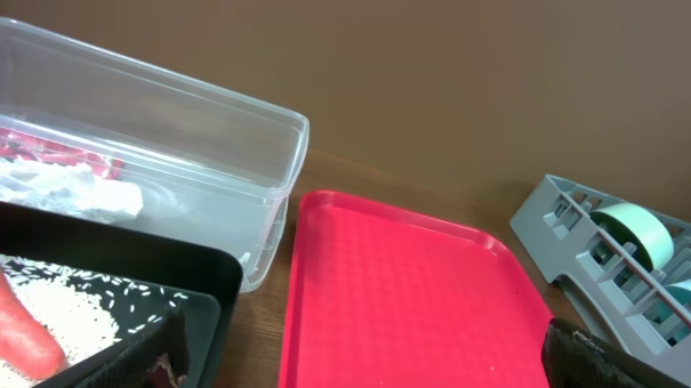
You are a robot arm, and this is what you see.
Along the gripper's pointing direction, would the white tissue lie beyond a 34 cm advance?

No

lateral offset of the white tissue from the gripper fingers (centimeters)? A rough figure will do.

23 cm to the left

